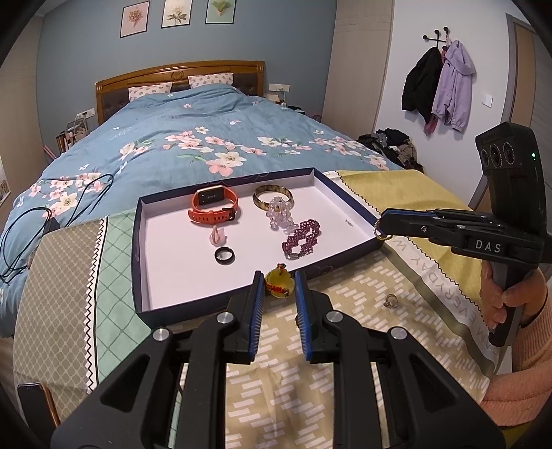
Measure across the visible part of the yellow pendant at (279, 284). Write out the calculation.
Actual span ≈ 2.2 cm
Edge pixels: (278, 263), (280, 298)
Span in the image = √((280 - 278)² + (298 - 263)²) = 35 px
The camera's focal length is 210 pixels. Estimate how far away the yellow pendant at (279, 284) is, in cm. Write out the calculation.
Distance = focal length · actual span / span in the image = 210 · 2.2 / 35 = 13.2 cm
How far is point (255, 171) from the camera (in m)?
0.55
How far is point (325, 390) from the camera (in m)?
0.13
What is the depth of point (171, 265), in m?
0.21
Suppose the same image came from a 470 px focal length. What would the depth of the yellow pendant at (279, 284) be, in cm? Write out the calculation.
Distance = focal length · actual span / span in the image = 470 · 2.2 / 35 = 29.5 cm
